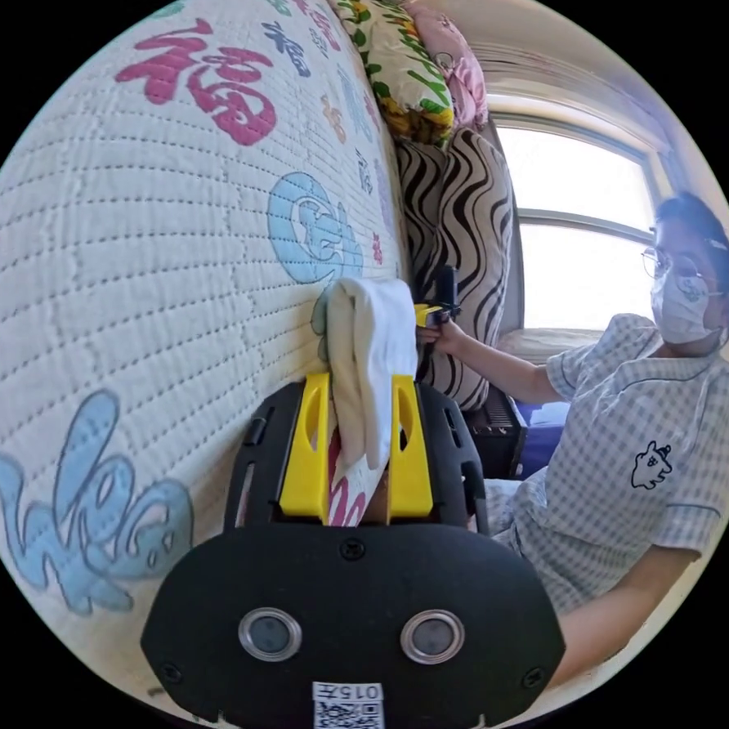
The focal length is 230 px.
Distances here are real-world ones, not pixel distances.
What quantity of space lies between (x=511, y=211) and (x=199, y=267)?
3.021 feet

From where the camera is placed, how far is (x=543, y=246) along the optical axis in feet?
3.165

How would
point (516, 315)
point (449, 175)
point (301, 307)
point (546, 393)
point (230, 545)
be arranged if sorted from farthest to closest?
point (516, 315)
point (449, 175)
point (546, 393)
point (301, 307)
point (230, 545)

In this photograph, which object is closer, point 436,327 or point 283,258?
point 283,258

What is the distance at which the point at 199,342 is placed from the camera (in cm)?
7.0

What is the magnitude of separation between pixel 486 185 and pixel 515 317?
2.208 ft

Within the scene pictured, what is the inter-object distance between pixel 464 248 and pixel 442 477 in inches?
24.86

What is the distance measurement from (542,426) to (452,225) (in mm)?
686

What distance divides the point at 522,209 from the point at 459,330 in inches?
43.57

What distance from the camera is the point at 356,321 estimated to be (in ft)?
0.473

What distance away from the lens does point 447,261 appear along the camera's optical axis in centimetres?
56.2

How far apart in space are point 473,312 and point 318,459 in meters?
0.613

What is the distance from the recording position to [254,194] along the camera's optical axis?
0.084 meters

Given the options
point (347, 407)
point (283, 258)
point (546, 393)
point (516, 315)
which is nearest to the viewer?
point (283, 258)

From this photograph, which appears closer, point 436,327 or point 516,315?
point 436,327

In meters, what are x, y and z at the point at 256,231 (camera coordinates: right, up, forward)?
(-0.050, 0.063, 0.090)

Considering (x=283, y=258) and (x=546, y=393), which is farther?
(x=546, y=393)

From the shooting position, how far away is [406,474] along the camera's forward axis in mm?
70

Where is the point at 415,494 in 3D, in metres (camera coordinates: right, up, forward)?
(0.016, -0.040, 0.064)

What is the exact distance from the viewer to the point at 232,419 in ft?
0.285

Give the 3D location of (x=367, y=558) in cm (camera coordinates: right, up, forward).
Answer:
(0.1, -4.6, 4.3)

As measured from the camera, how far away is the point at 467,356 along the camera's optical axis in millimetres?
479

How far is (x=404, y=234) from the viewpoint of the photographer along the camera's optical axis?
0.639 metres
